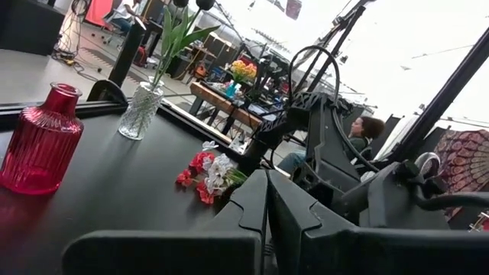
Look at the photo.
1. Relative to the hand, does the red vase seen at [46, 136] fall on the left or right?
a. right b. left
b. left
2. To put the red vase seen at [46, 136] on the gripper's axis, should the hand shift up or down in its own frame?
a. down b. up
a. down
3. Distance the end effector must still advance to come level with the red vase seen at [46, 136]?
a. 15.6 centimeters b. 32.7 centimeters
a. 15.6 centimeters
